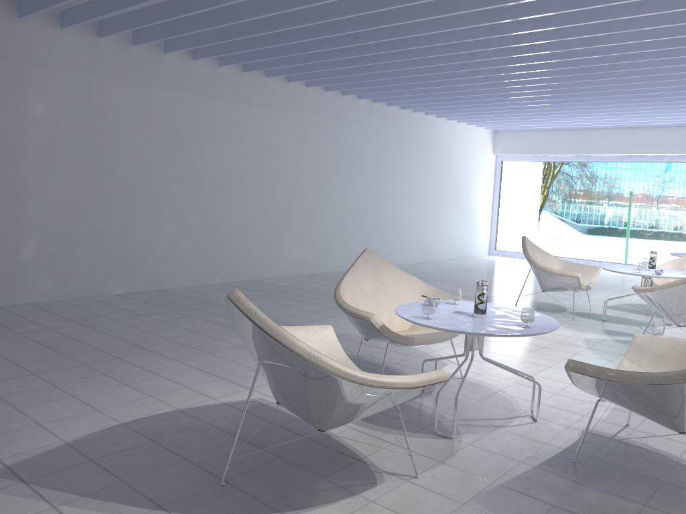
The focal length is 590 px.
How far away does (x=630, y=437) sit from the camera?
9.59ft

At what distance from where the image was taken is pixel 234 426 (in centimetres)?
282

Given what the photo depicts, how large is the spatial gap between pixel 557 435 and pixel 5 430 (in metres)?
2.57

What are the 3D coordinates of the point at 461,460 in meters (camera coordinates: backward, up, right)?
(-2.57, -0.88, 0.51)

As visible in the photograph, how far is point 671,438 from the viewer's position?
2.94 metres

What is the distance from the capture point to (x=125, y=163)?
19.4 ft

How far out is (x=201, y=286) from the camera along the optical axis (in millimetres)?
6649

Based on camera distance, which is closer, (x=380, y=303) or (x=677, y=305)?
(x=380, y=303)

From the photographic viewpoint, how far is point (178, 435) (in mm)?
2690

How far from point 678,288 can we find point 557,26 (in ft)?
7.16

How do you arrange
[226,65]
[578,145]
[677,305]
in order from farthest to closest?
1. [578,145]
2. [226,65]
3. [677,305]

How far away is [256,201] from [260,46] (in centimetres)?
210

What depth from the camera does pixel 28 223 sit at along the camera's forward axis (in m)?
5.28

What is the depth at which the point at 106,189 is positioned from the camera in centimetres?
579

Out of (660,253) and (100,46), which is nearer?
(100,46)

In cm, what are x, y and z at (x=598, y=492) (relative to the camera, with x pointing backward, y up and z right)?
(-234, -93, 101)

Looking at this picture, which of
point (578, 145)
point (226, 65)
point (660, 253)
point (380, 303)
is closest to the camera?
point (380, 303)

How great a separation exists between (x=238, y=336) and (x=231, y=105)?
3.30 metres

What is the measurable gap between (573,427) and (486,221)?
9.07 meters

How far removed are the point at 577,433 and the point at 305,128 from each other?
5.68 metres

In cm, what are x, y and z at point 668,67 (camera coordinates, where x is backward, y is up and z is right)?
(-589, 188, 323)

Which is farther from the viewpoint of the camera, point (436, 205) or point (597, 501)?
point (436, 205)

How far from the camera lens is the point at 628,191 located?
1178cm
